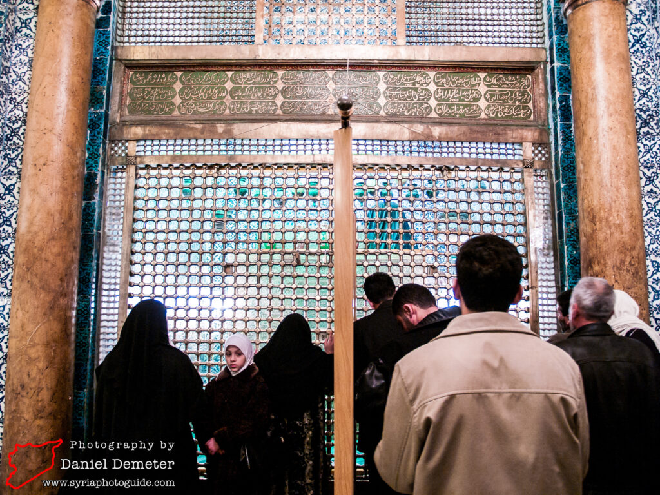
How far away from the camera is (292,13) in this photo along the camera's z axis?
377 centimetres

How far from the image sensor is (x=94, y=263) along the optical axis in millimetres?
3330

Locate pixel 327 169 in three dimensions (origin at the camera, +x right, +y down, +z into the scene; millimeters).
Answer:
(-17, -577, 3541)

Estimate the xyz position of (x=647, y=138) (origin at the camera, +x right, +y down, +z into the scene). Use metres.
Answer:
(2.23, -0.77, 3.38)

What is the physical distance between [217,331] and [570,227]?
2.55 m

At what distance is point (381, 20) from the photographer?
3.76m

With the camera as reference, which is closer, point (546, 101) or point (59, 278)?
point (59, 278)

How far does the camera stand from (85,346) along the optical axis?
3225 mm

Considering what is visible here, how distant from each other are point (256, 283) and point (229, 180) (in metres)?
0.79

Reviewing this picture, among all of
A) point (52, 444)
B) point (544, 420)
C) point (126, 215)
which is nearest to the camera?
point (544, 420)

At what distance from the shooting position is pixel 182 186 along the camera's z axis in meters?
3.52

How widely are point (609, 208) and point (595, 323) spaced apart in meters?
1.71

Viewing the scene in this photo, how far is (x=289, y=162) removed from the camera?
3.51 m

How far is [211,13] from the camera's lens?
377cm

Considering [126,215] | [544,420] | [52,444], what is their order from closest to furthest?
[544,420], [52,444], [126,215]

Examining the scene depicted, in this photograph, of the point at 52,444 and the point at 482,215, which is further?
the point at 482,215

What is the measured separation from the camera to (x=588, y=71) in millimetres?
3213

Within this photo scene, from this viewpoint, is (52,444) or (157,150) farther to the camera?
(157,150)

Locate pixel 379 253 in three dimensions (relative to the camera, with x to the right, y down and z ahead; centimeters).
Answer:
(35, 4, 340)

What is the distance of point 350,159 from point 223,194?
82.6 inches

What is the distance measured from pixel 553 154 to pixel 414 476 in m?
3.06

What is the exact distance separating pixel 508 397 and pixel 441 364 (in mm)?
157

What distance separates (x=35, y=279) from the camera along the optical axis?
9.67 ft
